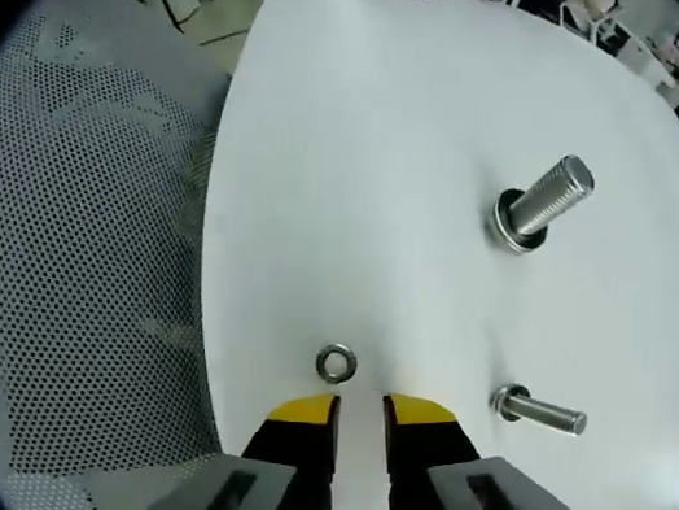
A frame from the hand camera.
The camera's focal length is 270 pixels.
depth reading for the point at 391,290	13.8 centimetres
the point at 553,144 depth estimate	16.6 centimetres
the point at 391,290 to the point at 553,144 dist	19.3 centimetres
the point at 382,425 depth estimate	11.8 centimetres
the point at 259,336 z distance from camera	13.3 centimetres
